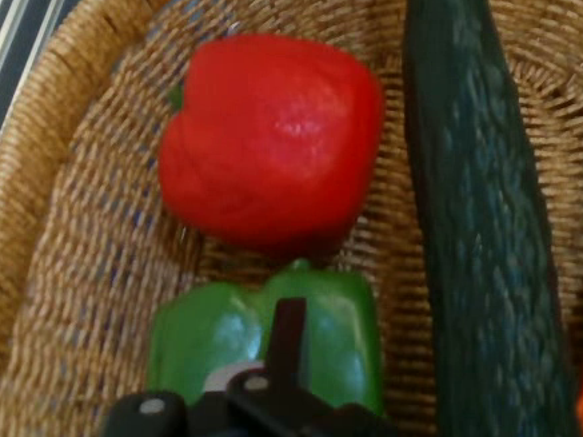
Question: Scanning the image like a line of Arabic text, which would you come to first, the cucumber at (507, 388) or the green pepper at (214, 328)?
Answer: the cucumber

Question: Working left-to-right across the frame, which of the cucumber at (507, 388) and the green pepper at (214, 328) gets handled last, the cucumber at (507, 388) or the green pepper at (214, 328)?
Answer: the cucumber

